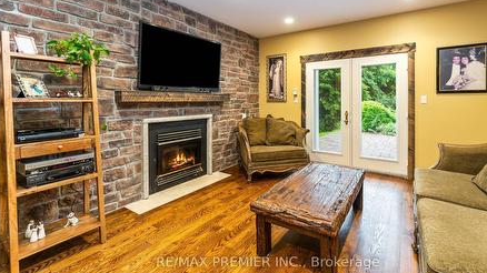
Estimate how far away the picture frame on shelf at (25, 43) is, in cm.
180.1
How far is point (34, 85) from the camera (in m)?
1.849
